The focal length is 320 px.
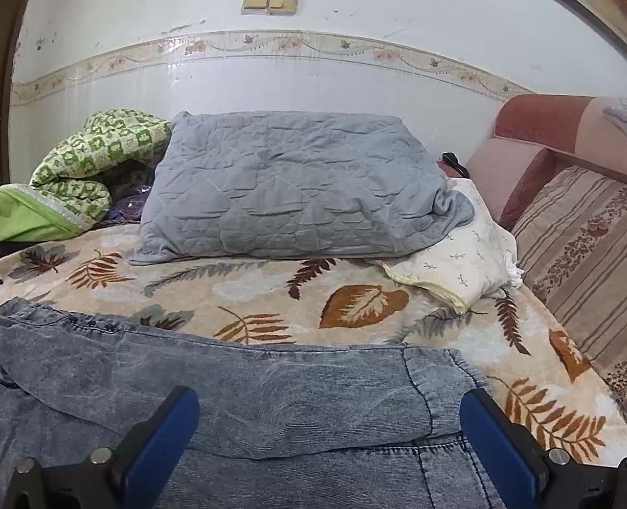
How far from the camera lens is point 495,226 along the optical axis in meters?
0.644

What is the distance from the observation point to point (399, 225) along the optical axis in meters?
0.534

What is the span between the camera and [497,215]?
0.763m

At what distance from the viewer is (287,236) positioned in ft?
1.816

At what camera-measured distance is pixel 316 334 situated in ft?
1.275

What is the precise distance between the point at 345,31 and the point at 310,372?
3.303ft

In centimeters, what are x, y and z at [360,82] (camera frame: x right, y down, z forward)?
(14.1, -55.9, 89.4)

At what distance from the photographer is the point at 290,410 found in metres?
0.223

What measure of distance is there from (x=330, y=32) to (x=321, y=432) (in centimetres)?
105.3

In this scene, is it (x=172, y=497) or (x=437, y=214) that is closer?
(x=172, y=497)

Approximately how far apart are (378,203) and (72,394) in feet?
1.707

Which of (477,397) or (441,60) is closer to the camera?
(477,397)

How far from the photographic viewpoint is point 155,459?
0.067 metres

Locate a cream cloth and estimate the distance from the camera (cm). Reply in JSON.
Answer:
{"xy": [465, 258], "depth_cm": 49.3}

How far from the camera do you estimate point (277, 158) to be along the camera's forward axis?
60.7 centimetres

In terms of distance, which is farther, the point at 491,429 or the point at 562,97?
the point at 562,97

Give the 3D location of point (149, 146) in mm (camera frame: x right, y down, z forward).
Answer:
(-398, -275, 663)

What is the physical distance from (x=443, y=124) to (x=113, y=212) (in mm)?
1032
